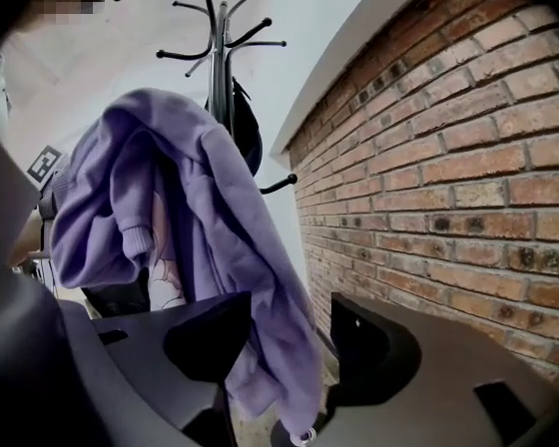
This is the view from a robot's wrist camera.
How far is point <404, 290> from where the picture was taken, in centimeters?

33.9 centimeters.

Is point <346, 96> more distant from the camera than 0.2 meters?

Yes.

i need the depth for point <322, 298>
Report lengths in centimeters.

87.4 centimeters.

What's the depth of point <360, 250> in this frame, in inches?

20.1 inches.

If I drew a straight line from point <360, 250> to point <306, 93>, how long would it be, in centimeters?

63.0 centimeters.

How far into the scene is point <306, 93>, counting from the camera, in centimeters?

45.5 centimeters.

